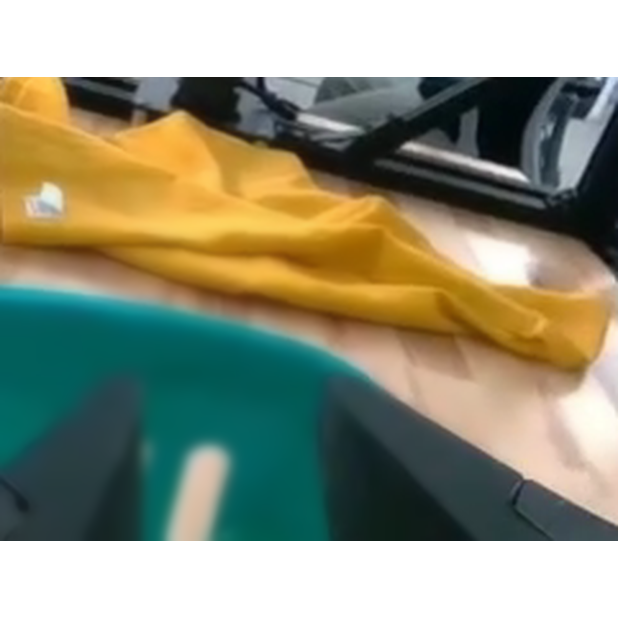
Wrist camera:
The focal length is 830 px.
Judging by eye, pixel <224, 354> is 25.6 cm from the camera.
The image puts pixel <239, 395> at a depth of 26.4 cm.
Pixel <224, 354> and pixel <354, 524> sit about 16.5 cm from each other.
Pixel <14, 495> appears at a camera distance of 6.8 cm.
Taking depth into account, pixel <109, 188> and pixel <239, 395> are 29.6 cm apart.
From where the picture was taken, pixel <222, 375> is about 25.9 cm away.
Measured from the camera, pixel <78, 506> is 6.7 cm away.
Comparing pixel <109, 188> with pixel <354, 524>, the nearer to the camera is pixel <354, 524>.
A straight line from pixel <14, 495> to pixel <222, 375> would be 19.1 cm long.
